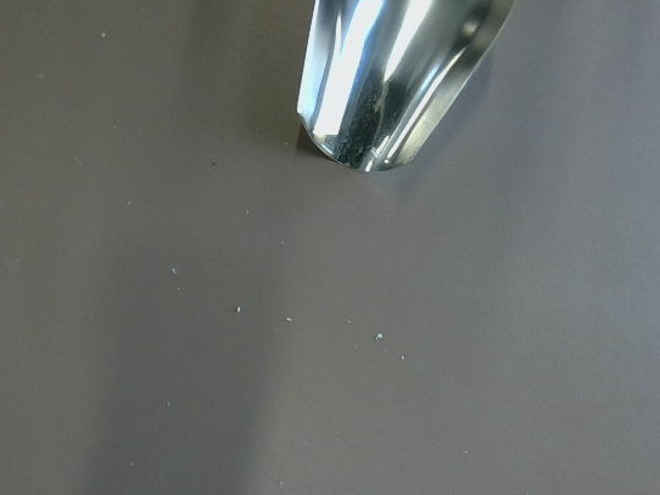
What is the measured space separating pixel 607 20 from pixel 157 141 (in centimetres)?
26.5

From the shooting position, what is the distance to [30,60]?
1.063 ft

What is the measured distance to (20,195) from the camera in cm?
32.2

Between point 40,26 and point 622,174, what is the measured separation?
34.2 cm

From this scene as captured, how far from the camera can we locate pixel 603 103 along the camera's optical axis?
0.316 m

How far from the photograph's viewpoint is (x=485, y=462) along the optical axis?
31.3cm

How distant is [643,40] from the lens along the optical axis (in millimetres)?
317

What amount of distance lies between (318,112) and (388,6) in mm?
66

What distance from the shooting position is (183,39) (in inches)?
12.70

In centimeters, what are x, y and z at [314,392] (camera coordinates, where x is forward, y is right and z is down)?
(31.6, -0.9, 8.2)

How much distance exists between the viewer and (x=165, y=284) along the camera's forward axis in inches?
12.55

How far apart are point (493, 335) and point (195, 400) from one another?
17.2 cm

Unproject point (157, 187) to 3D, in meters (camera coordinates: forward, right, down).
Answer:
(0.320, -0.098, -0.034)

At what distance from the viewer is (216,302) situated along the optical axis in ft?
1.043

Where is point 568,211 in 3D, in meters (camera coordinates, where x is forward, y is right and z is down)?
(0.315, 0.134, -0.020)

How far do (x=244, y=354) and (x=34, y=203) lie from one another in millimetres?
148

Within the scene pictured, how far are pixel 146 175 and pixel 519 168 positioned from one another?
0.212 metres

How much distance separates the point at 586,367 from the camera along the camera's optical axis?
31.3 centimetres
